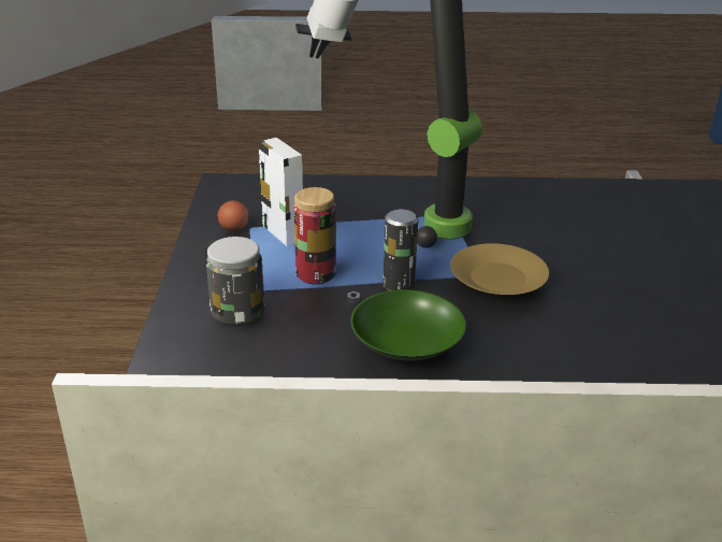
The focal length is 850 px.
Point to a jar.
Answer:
[315,236]

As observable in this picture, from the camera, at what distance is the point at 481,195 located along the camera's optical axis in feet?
5.653

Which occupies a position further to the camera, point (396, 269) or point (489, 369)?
point (396, 269)

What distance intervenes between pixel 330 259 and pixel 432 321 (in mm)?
205

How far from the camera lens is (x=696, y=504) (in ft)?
3.437

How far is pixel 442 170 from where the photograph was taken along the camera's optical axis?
4.974 feet

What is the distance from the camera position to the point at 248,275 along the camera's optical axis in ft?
4.207

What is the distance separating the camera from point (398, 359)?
123.4 centimetres

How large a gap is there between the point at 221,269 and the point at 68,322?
4.970 feet

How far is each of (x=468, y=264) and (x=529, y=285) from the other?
0.114m

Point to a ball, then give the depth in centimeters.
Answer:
(233, 215), 154.6 centimeters

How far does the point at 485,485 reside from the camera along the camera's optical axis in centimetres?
103.3

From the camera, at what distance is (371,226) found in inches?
63.08

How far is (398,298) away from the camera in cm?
135.0

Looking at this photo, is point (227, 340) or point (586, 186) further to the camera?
point (586, 186)

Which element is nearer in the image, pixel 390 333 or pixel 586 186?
pixel 390 333

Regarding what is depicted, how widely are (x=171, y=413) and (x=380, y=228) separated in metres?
0.713

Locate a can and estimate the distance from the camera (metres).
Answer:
(400, 250), 1.358 metres

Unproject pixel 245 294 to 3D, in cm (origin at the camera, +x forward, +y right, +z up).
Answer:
(129.5, -17.7, -3.5)

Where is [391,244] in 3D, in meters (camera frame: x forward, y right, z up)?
(1.358, 0.049, 0.042)
